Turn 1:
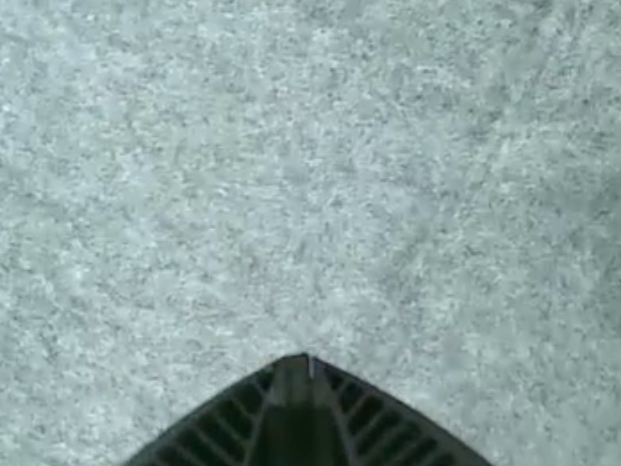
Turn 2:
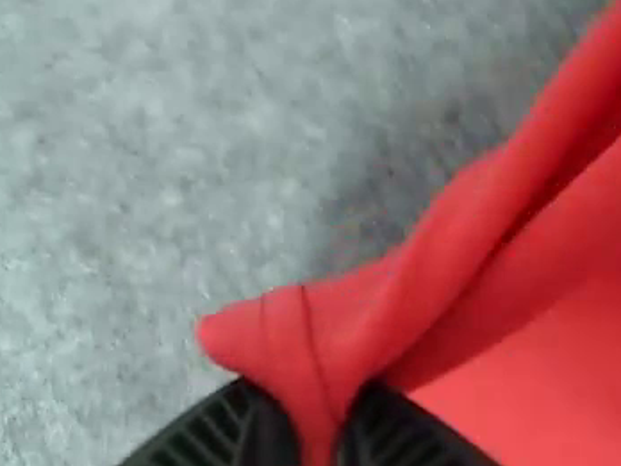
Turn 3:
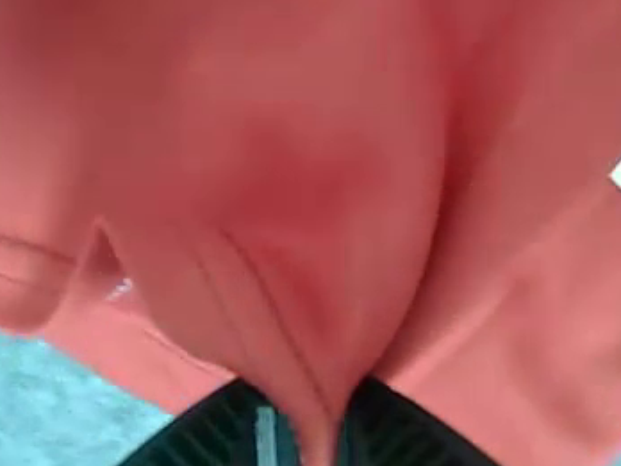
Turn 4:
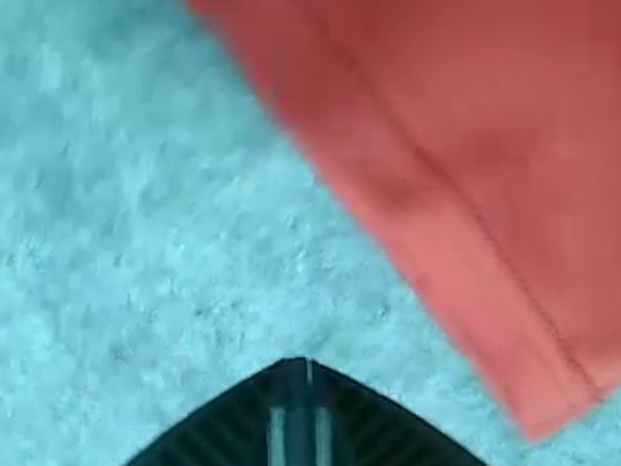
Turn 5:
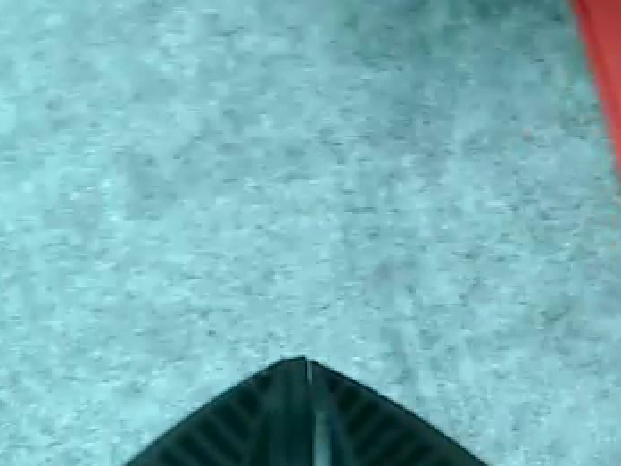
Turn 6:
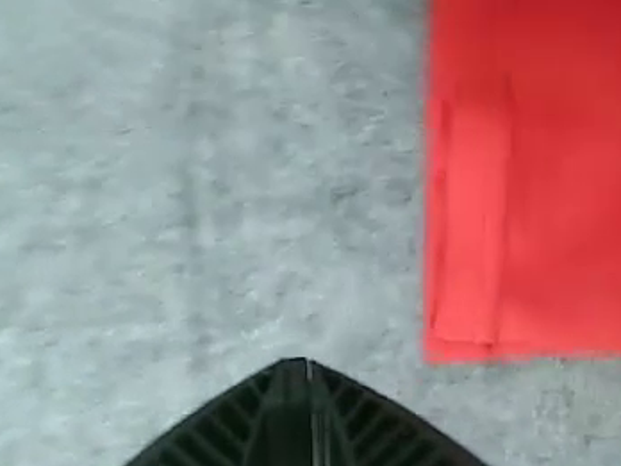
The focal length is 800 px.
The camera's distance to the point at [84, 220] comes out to 236mm.
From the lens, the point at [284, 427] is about 120mm away.
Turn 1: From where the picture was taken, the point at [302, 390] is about 124mm away.
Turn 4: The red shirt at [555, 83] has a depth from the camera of 159mm.
